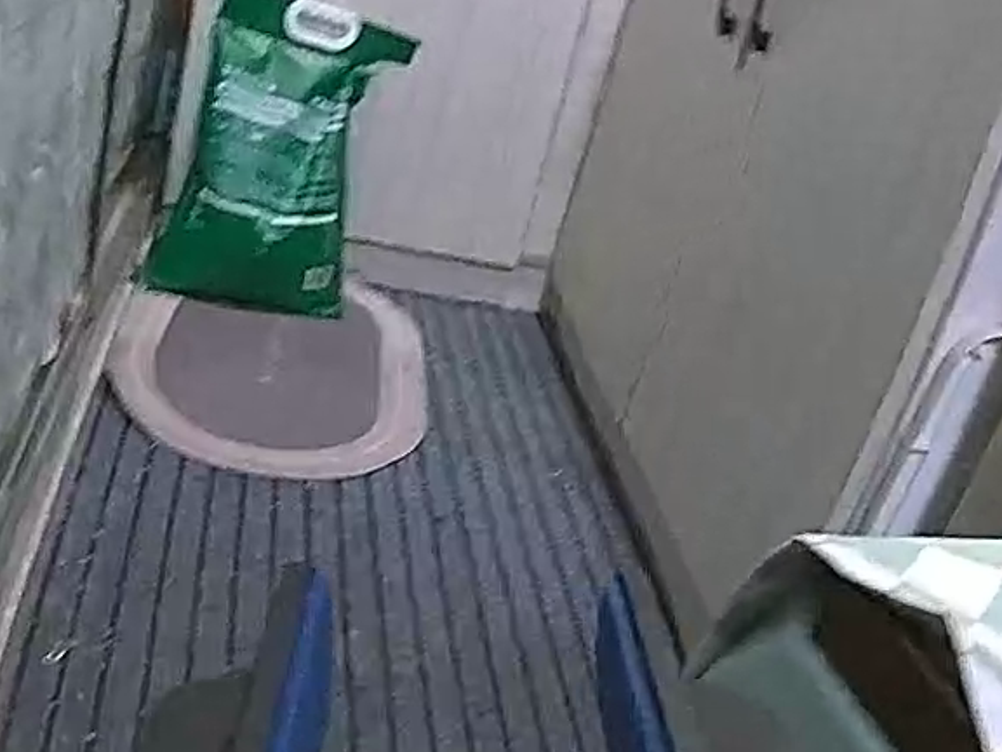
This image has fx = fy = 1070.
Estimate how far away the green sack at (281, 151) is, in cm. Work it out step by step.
Real size ~ 42.2 cm
Endpoints: (238, 304), (324, 2)
Apparent size = sqrt((324 - 238)**2 + (304 - 2)**2) = 314 px
Depth = focal length * real size / apparent size = 1070 * 42.2 / 314 = 143.8 cm
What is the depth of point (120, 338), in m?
1.23
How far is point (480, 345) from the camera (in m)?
1.51
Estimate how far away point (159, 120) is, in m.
1.56
